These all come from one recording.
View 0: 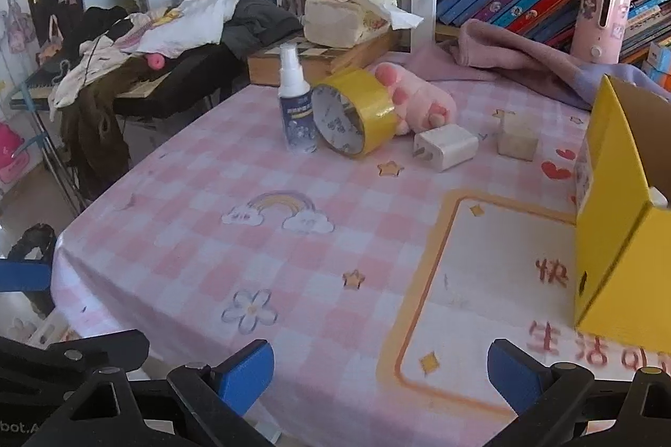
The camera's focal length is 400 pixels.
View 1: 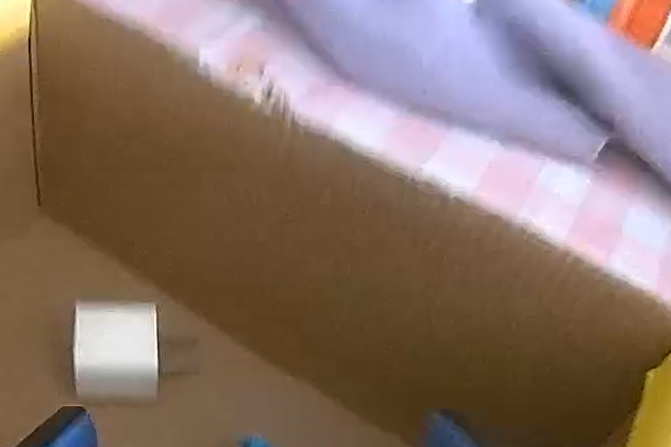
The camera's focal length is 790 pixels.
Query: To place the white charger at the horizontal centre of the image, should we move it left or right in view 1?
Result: right
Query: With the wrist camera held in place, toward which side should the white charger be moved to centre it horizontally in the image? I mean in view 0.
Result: left
